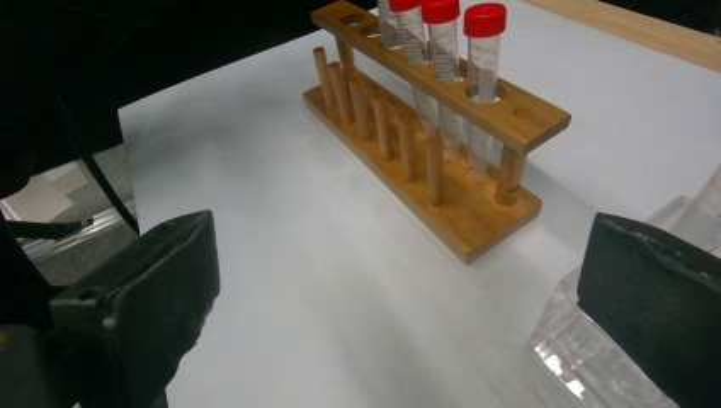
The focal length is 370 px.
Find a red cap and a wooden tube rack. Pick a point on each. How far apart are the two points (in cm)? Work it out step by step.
Red cap: at (483, 17), depth ≈ 18.4 cm
Wooden tube rack: at (471, 209), depth ≈ 25.2 cm
Gap across the image ≈ 9.8 cm
Depth gap = 25.2 − 18.4 = 6.8 cm
Distance = √(gap across the image² + depth gap²) = √(9.8² + 6.8²) = 11.9 cm
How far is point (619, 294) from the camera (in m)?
0.076
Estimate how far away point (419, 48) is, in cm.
24.4
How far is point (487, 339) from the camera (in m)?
0.211
